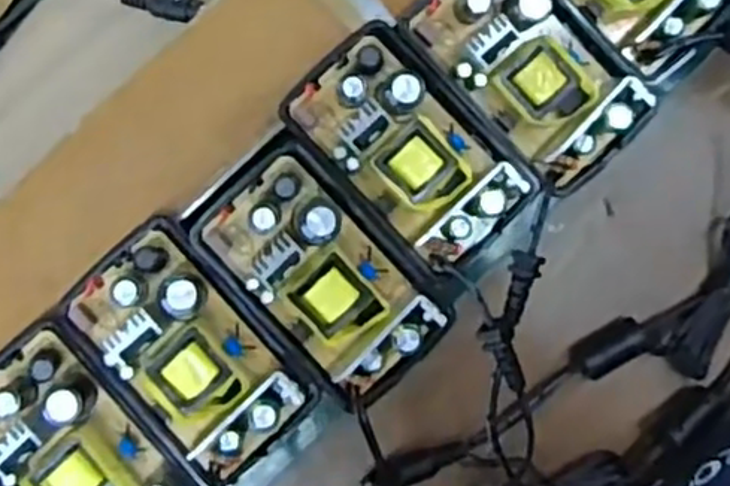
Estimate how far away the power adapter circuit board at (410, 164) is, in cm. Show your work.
Opposite edges: (319, 65), (501, 252)
Actual span ≈ 8.6 cm
Span in the image = √((501 - 319)² + (252 - 65)²) = 261 px
Focal length ≈ 900 px
Distance from the camera = focal length · actual span / span in the image = 900 · 8.6 / 261 = 29.7 cm
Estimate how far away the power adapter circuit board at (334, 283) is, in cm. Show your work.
Opposite edges: (236, 173), (410, 366)
Actual span ≈ 8.4 cm
Span in the image = √((410 - 236)² + (366 - 173)²) = 260 px
Distance from the camera = focal length · actual span / span in the image = 900 · 8.4 / 260 = 29.1 cm
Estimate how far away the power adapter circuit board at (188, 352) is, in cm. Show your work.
Opposite edges: (104, 259), (269, 449)
Actual span ≈ 8.0 cm
Span in the image = √((269 - 104)² + (449 - 259)²) = 252 px
Distance from the camera = focal length · actual span / span in the image = 900 · 8.0 / 252 = 28.6 cm
